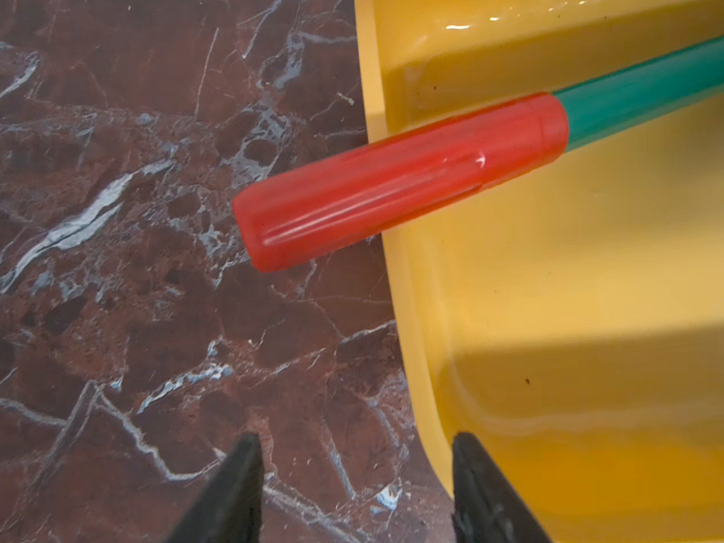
fingertips to the storage box at <369, 44> (inches): 5
